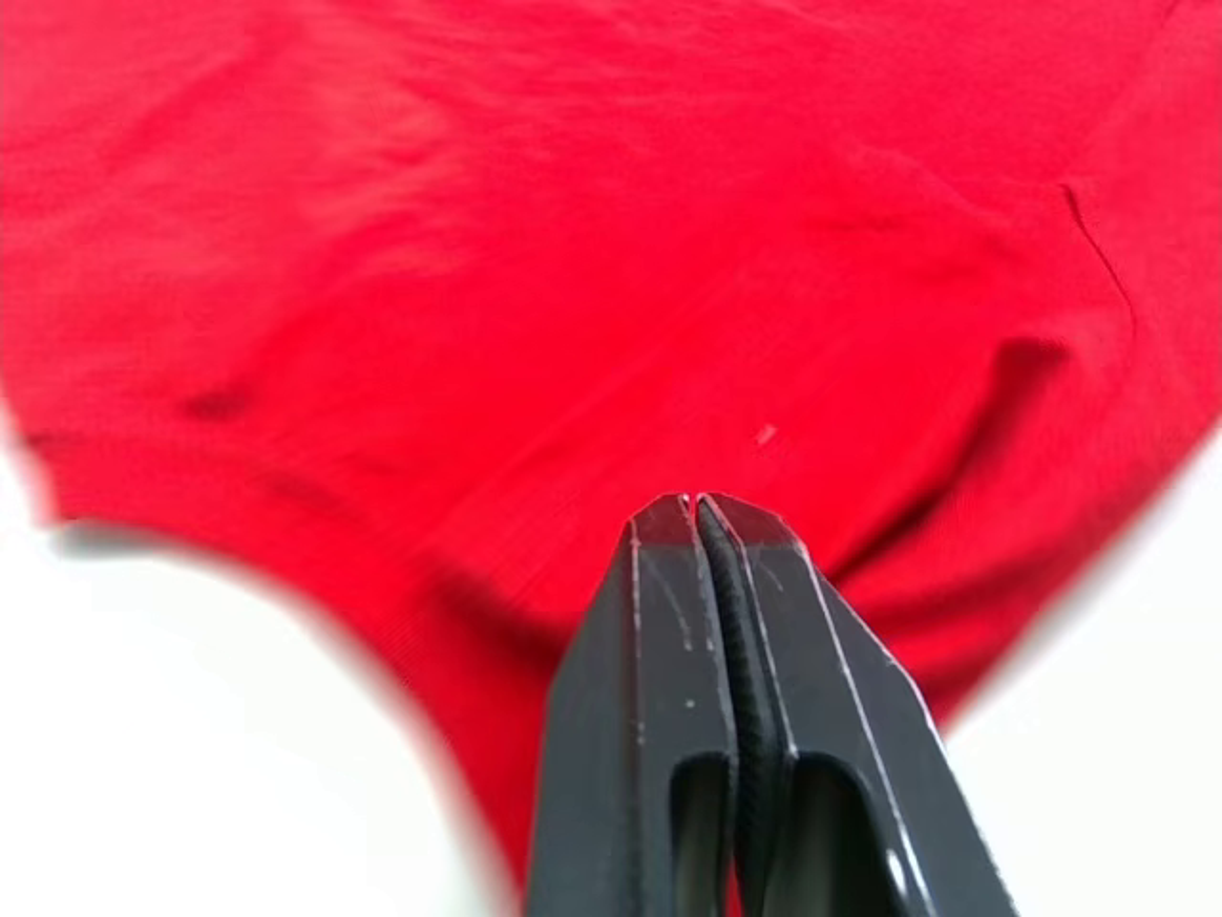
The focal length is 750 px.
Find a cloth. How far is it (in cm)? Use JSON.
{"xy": [392, 287], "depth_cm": 15.8}
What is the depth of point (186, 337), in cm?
15.2
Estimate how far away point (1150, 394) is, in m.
0.128
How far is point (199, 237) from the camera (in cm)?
17.2
